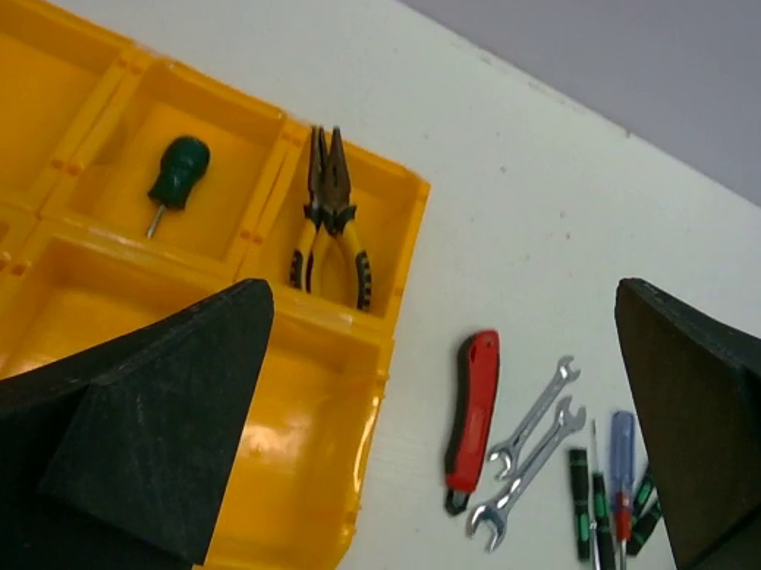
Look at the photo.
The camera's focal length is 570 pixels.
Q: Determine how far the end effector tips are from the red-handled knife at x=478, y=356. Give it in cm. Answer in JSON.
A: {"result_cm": 38.1}
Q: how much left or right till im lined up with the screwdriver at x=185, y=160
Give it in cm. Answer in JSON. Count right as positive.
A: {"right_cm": -21.3}
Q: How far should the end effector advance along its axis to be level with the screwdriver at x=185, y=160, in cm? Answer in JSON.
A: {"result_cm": 24.2}
